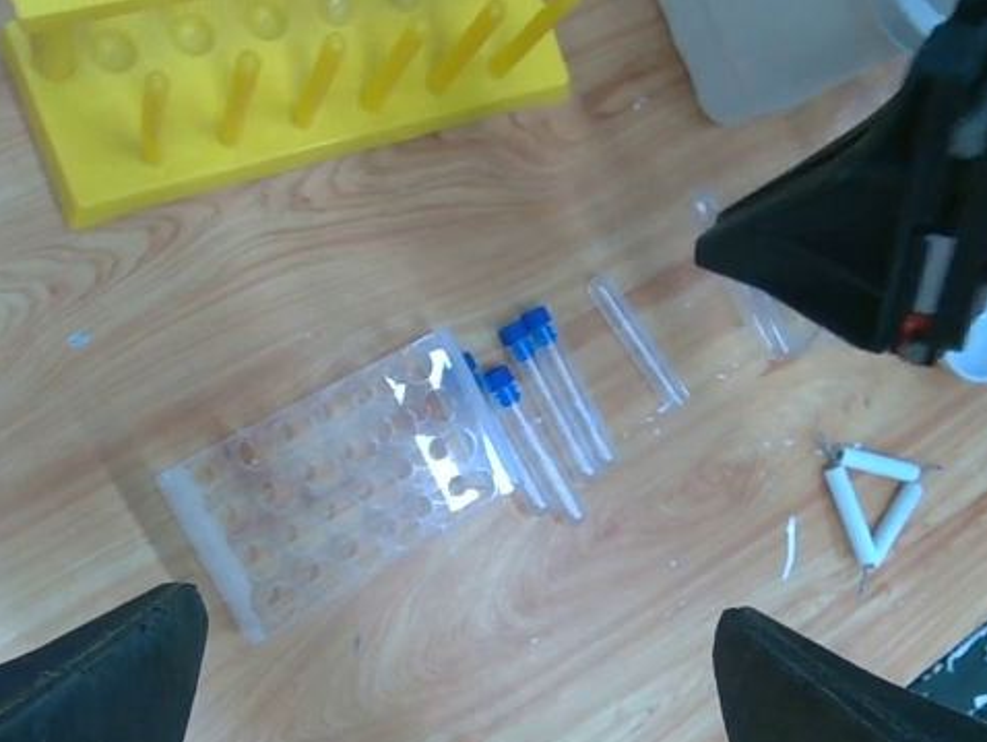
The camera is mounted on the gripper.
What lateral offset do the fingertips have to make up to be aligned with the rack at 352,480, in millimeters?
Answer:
It comes to 49 millimeters to the left.
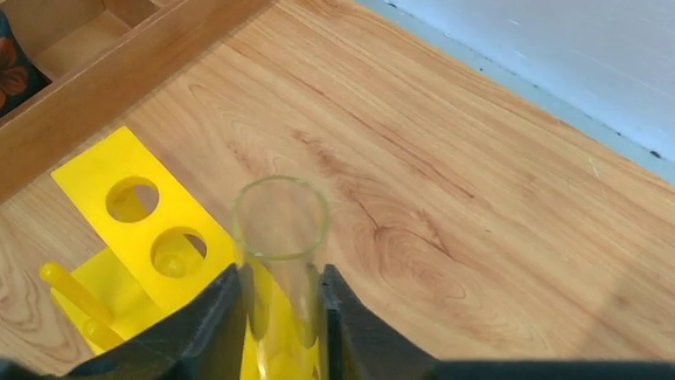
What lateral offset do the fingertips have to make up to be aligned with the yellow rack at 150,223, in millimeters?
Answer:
It comes to 55 millimeters to the left.
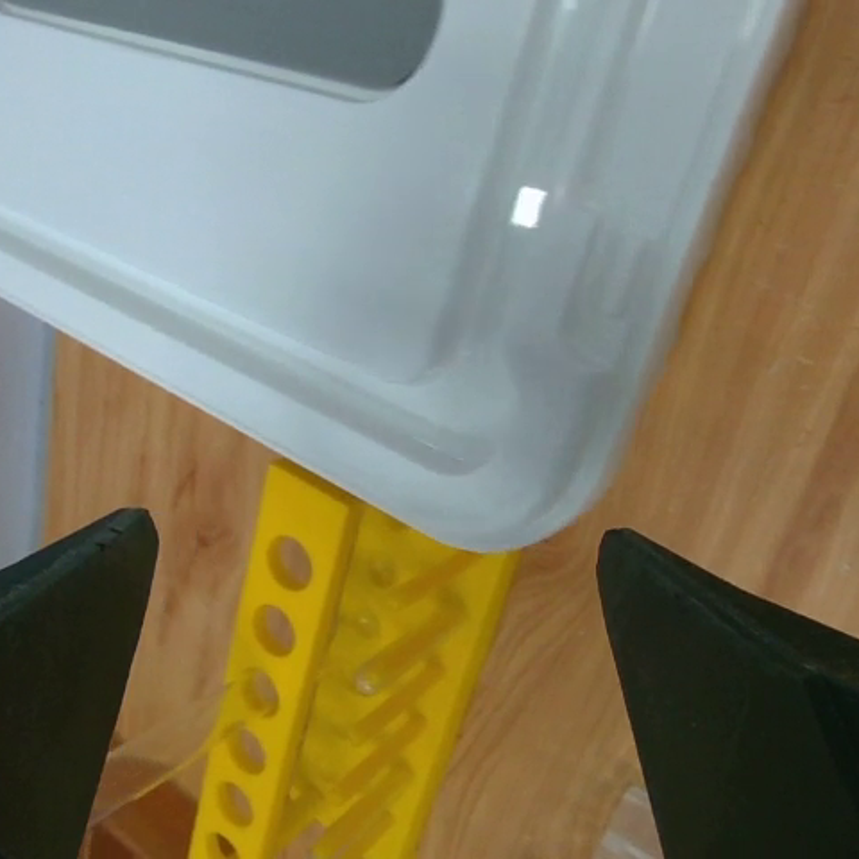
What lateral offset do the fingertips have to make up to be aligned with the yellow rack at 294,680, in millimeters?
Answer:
It comes to 32 millimeters to the left.
